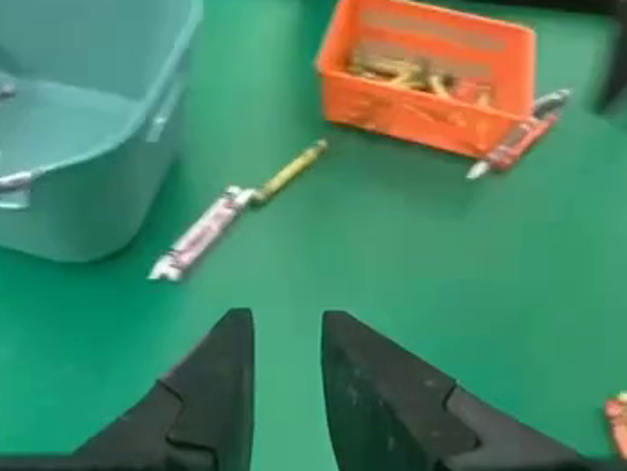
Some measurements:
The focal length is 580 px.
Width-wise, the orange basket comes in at 15.7 centimeters.
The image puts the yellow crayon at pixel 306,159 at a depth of 43.5 centimeters.
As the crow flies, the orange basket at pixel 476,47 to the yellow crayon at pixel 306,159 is 18.0 centimeters.
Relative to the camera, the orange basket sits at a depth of 47.6 centimeters.
